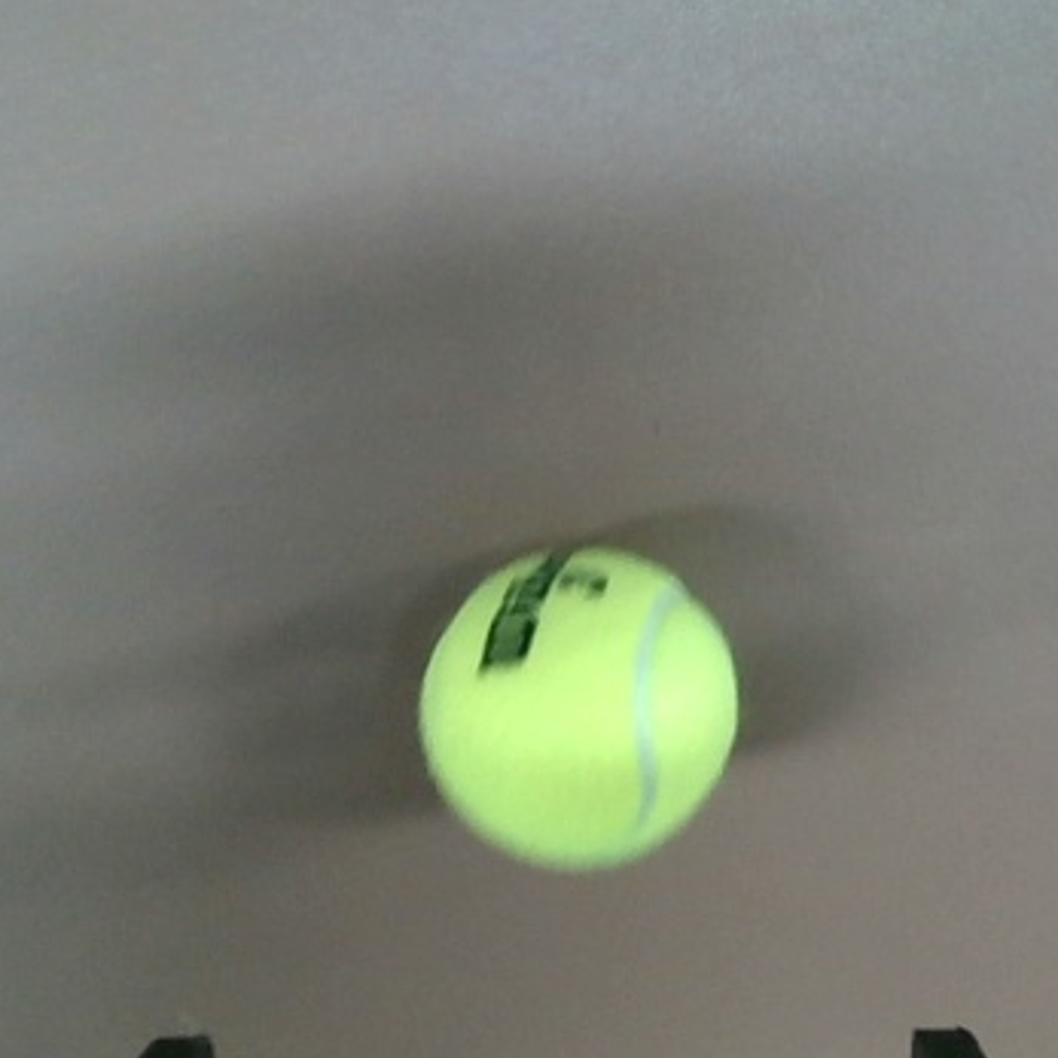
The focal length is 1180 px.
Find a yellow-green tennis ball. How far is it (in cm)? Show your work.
Pixel: (580, 693)
Endpoints: (467, 819), (687, 599)
Span in pixels = √((687 - 467)² + (819 - 599)²) = 311 px
Real span ≈ 6.7 cm
Distance from the camera = focal length × real span / span in pixels = 1180 × 6.7 / 311 = 25.4 cm
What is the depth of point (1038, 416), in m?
0.269
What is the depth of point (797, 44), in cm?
23.6
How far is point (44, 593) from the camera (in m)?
0.288
